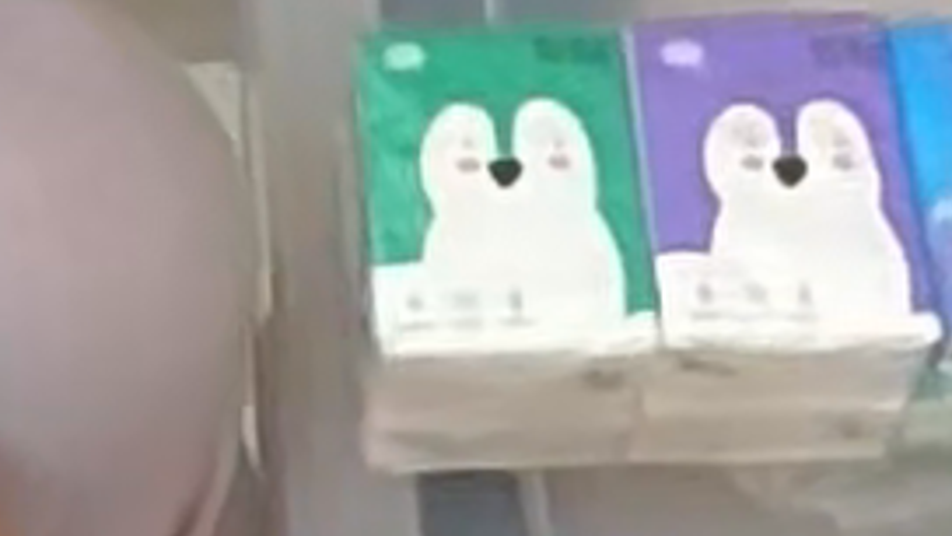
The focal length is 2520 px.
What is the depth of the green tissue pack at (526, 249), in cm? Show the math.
Edge pixels: (506, 24), (506, 468)
Physical size ≈ 8.8 cm
Apparent size = 468 - 24 = 444 px
Depth = focal length × physical size / apparent size = 2520 × 8.8 / 444 = 49.9 cm
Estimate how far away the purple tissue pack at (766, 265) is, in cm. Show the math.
Edge pixels: (780, 12), (780, 463)
Physical size ≈ 8.8 cm
Apparent size = 463 - 12 = 451 px
Depth = focal length × physical size / apparent size = 2520 × 8.8 / 451 = 49.2 cm
